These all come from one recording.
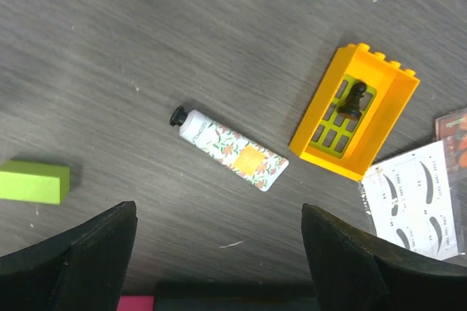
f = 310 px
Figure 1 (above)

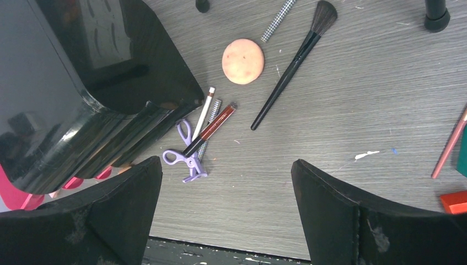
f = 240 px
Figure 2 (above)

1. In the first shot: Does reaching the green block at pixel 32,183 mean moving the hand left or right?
left
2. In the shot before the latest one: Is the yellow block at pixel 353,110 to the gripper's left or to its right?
right
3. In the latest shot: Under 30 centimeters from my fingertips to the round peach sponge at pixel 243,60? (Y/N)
Y
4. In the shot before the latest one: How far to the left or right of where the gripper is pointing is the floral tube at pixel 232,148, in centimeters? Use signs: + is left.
-1.1
